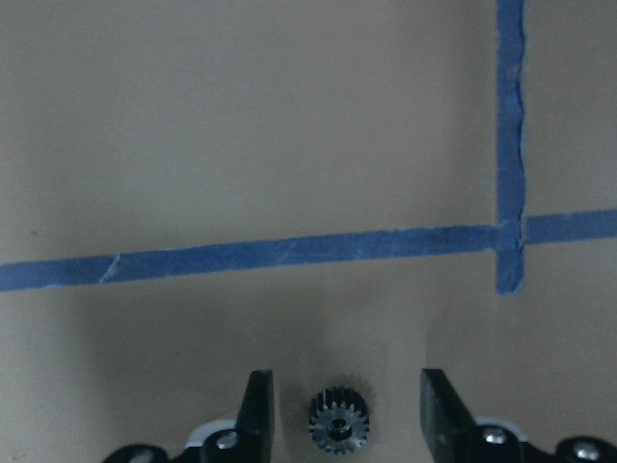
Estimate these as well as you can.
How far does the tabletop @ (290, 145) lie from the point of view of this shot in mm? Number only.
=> 149
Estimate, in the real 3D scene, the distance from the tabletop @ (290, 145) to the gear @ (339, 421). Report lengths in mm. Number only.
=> 102
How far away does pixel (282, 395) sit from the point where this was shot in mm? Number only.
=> 169
